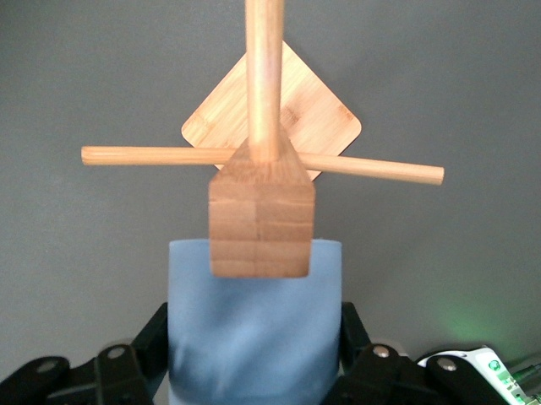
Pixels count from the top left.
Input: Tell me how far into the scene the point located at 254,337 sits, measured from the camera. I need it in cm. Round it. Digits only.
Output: 11
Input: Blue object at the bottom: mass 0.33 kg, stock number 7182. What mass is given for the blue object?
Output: 0.33 kg
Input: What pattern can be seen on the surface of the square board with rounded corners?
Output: It has a light wood grain with streaks running across it.
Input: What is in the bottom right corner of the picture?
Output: It is a white device with glowing green lights.
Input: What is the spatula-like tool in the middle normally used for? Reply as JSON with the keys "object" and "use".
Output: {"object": "spatula-like tool", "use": "stirring or turning food"}
